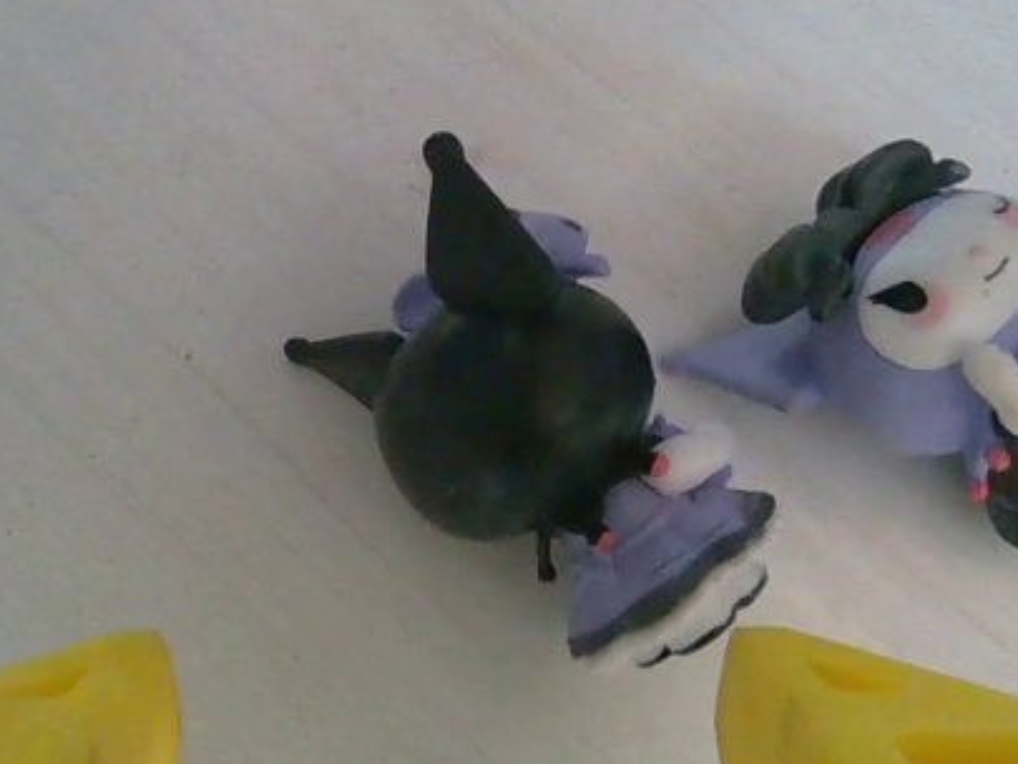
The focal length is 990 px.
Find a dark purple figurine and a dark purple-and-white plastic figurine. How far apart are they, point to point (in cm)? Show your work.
Dark purple figurine: at (506, 390), depth ≈ 11.7 cm
Dark purple-and-white plastic figurine: at (936, 312), depth ≈ 11.6 cm
Offset in the image plane ≈ 5.2 cm
Depth offset = 11.7 - 11.6 = 0.1 cm
Total distance = √(offset in the image plane² + depth offset²) = √(5.2² + 0.1²) = 5.2 cm
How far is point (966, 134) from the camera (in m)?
0.161
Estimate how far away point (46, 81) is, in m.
0.164
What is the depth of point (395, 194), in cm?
15.8
